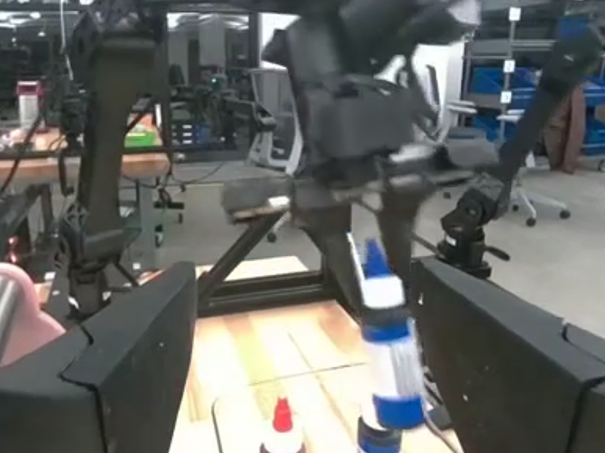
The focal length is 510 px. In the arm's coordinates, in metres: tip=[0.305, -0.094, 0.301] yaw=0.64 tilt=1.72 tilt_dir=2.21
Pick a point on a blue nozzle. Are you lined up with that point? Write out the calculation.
Blue nozzle: pixel (375, 263)
Where the gripper would land if lowered straight down: below the picture
Gap right in the picture ≈ 0.063 m
Gap up in the picture ≈ 0.216 m
Picture right, in the arm's axes = (cos(yaw), sin(yaw)) = (cos(0.64), sin(0.64)) = (0.802, 0.597)
Picture up, in the arm's axes = (-sin(yaw), cos(yaw)) = (-0.597, 0.802)
Move = gap right × picture right + gap up × picture up = 0.063 × (0.802, 0.597) + 0.216 × (-0.597, 0.802) = (-0.078, 0.211) m
New position = tip + move = (0.305, -0.094) + (-0.078, 0.211) = (0.227, 0.117) m
Length of the move = √((-0.078)² + 0.211²) = 0.225 m
Lined up (within 0.02 m)? 0.225 ≥ 0.02, so no
